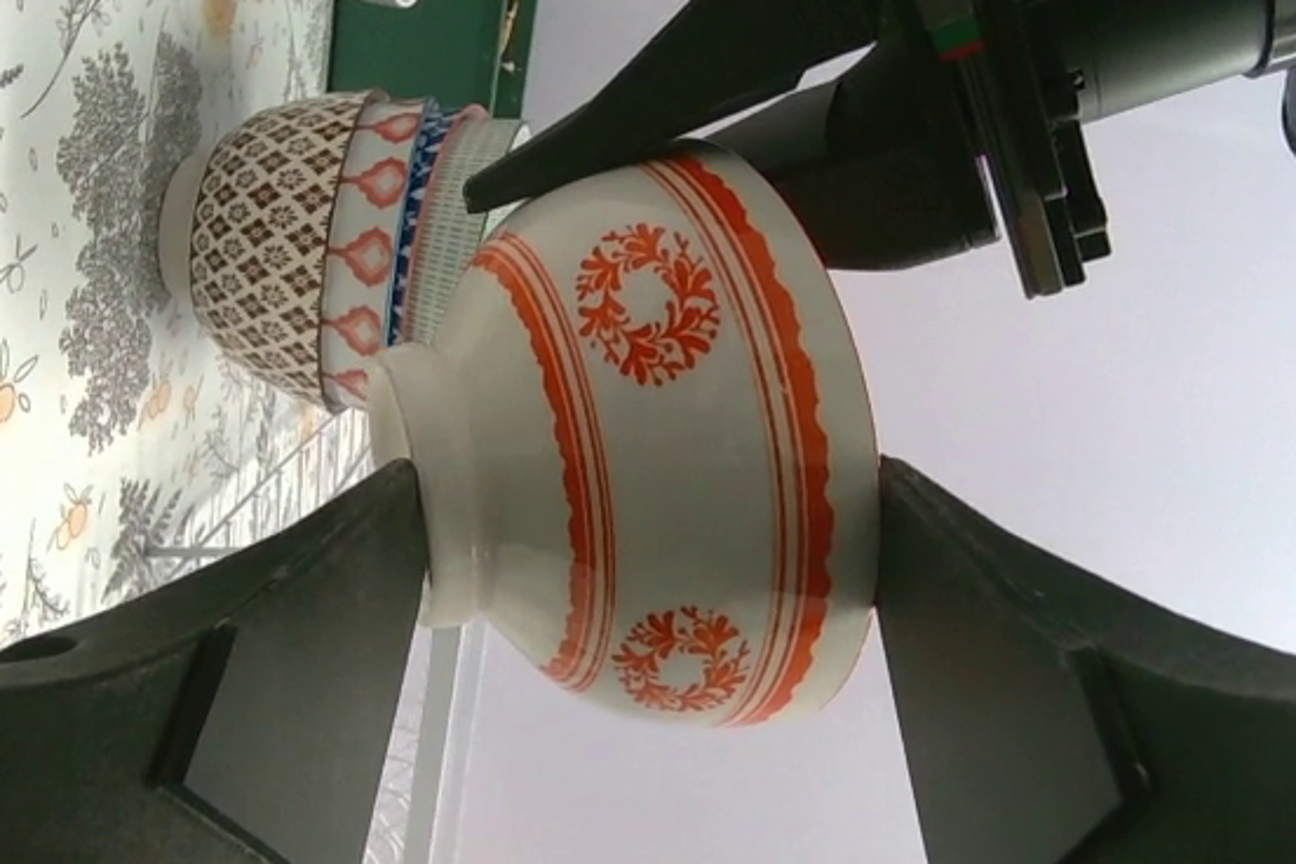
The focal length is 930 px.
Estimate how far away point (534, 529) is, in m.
0.14
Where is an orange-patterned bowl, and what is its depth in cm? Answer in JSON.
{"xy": [632, 419], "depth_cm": 13.2}
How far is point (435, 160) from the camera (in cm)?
28.6
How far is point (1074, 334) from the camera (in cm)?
74.7
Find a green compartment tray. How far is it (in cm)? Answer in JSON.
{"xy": [437, 48], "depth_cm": 45.6}
